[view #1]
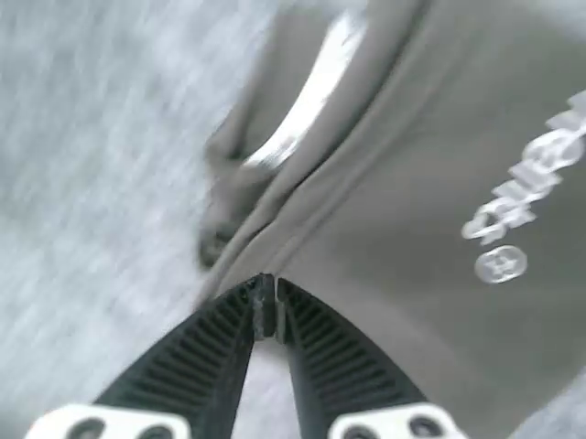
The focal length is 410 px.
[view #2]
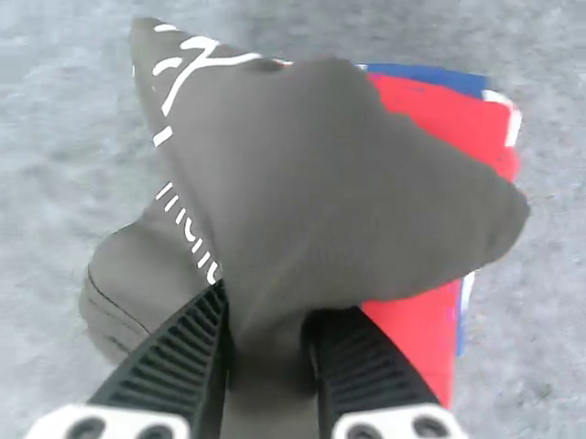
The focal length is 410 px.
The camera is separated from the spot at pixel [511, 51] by 10.8 inches.
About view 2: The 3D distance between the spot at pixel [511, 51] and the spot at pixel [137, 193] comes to 10.3 inches.
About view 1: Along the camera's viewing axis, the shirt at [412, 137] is 5.9 inches out.
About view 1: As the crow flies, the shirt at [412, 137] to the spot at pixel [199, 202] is 3.5 inches.
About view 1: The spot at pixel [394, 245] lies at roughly 6.6 inches from the camera.
